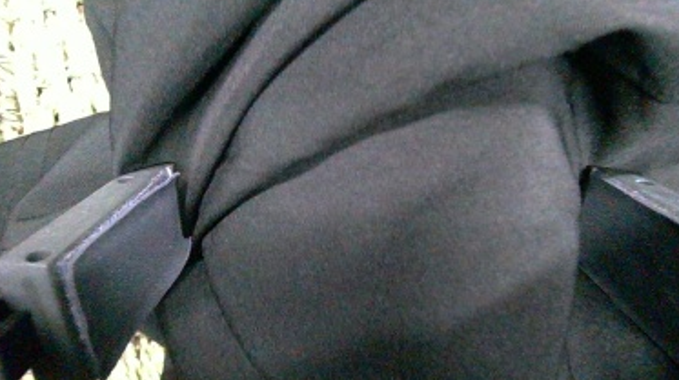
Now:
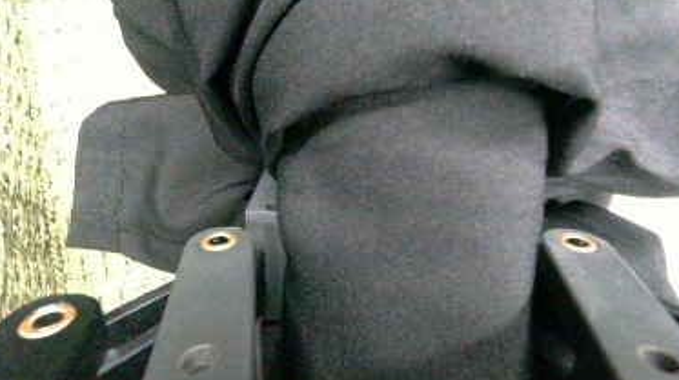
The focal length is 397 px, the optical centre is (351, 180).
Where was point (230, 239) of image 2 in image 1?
moved
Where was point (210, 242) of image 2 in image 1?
moved
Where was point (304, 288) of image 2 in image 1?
moved
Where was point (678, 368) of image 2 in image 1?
on the gripper
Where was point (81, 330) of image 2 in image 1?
on the gripper
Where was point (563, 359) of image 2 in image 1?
on the gripper
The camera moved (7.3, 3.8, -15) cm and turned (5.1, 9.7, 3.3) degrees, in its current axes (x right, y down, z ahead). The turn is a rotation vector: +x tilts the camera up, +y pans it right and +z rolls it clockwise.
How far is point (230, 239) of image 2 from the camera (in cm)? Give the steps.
In image 1: it moved, so can't triangulate
Estimated depth ≈ 7.6 cm
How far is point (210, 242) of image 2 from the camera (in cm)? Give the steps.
In image 1: it moved, so can't triangulate
Estimated depth ≈ 7.6 cm
